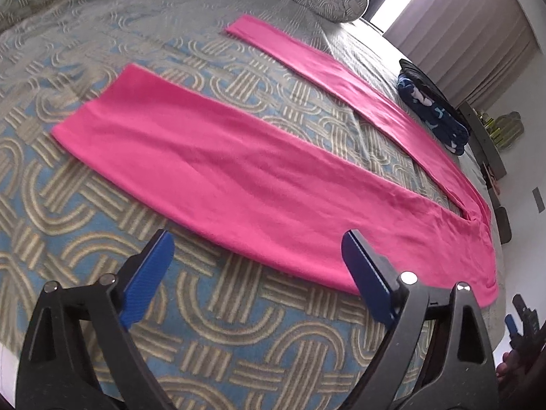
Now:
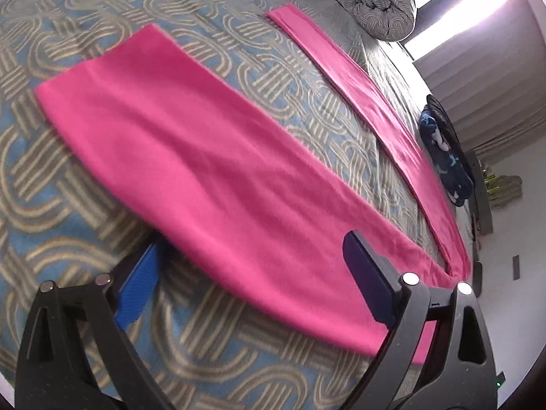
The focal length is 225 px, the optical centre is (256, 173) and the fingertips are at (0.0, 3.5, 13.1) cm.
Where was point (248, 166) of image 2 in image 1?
[235, 153]
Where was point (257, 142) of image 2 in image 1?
[238, 133]
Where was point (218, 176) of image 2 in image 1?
[211, 165]
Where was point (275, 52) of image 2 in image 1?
[240, 60]
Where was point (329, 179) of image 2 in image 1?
[308, 150]
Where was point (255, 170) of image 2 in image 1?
[241, 154]
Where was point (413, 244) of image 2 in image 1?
[414, 194]
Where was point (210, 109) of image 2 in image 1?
[194, 117]
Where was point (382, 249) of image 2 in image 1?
[381, 202]
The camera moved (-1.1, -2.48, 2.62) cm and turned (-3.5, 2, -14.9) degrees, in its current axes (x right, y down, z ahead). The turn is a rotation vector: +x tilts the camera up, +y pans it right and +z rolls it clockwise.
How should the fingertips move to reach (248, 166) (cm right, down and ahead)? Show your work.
Match in image 1: (235, 153)
Lens distortion: small
Without the rotation = (235, 153) rotated by (3.5, -2, 14.9) degrees = (235, 133)
Parallax in y = 133 - 166 = -33 px
Pixels from centre = 133 - 173 = -40 px
Depth = (focal length * move down - pixels from centre * move ahead) / parallax = (225 * (-2.48) - (-40) * 2.62) / (-33) = (-558 - (-104.8)) / (-33) = -453.2 / (-33) = 13.7 cm
Right of the camera = (x - centre x) * depth / focal length = (248 - 256) * 13.7 / 225 = -0.5 cm
Down from the camera = (y - centre y) * depth / focal length = (166 - 173) * 13.7 / 225 = -0.4 cm
Offset = (right, down, depth) - fingertips = (-0.5, -0.4, 13.7) - (0.0, 3.5, 13.1) = (-0.5, -3.9, 0.6) cm
If I closed now, would that point be between the fingertips? no
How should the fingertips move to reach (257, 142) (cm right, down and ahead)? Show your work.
Match in image 1: (238, 133)
Lens distortion: small
Without the rotation = (238, 133) rotated by (3.5, -2, 14.9) degrees = (243, 114)
Parallax in y = 114 - 142 = -28 px
Pixels from centre = 114 - 173 = -59 px
Depth = (focal length * move down - pixels from centre * move ahead) / parallax = (225 * (-2.48) - (-59) * 2.62) / (-28) = (-558 - (-154.58)) / (-28) = -403.42 / (-28) = 14.4 cm
Right of the camera = (x - centre x) * depth / focal length = (257 - 256) * 14.4 / 225 = 0.1 cm
Down from the camera = (y - centre y) * depth / focal length = (142 - 173) * 14.4 / 225 = -2.0 cm
Offset = (right, down, depth) - fingertips = (0.1, -2.0, 14.4) - (0.0, 3.5, 13.1) = (0.1, -5.5, 1.3) cm
If I closed now, would that point be between the fingertips? no
